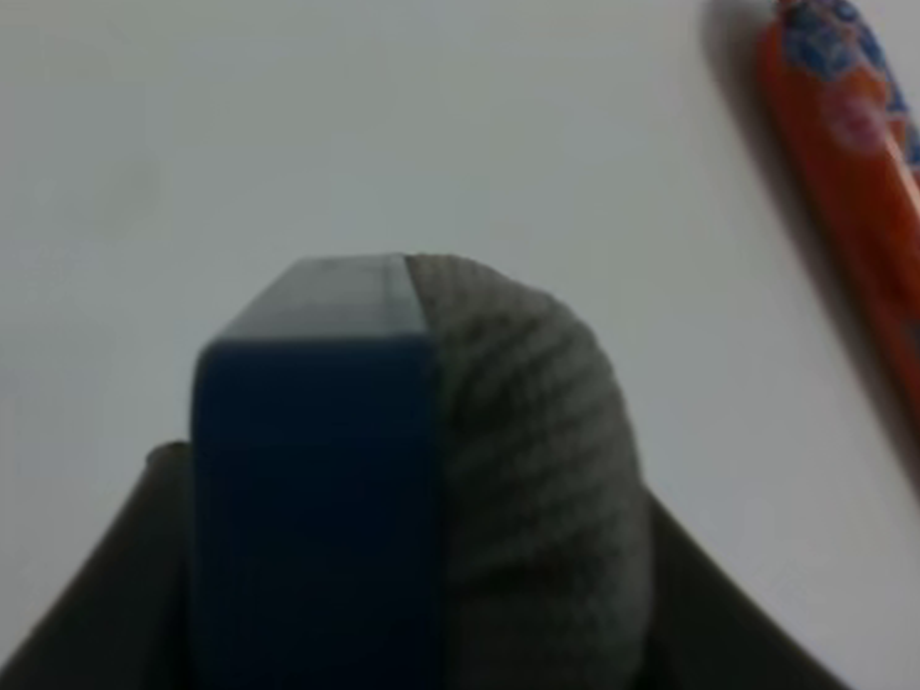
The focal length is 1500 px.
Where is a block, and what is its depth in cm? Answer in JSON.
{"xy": [419, 500], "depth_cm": 8.0}
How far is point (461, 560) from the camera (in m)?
0.081
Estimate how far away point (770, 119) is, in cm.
37.0
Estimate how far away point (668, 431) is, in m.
0.351
